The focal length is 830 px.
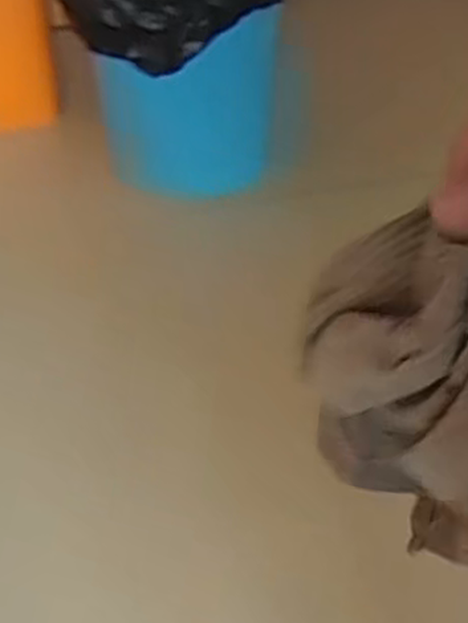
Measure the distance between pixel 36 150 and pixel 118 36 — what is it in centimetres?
28.0

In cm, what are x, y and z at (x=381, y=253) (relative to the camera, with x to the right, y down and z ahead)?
(7.0, -2.7, 39.7)

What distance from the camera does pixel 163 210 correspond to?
3.405 feet

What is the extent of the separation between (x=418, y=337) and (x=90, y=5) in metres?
0.626

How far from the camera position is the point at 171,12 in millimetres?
819

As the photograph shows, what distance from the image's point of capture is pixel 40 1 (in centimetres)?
99.6

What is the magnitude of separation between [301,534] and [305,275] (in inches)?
12.58

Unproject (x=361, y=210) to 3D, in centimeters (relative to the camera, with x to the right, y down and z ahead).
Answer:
(15.5, -12.2, 102.2)

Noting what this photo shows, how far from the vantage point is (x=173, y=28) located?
833 millimetres

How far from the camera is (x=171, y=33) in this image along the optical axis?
837mm

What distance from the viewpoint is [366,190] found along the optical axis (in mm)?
1014

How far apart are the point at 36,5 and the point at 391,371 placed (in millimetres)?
809

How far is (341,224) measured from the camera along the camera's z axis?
102.9 centimetres

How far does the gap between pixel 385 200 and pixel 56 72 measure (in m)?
0.442

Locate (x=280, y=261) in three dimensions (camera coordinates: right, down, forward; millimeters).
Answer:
(58, -60, 1037)

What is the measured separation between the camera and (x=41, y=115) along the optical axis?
108.4 cm

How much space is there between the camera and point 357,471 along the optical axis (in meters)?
0.440
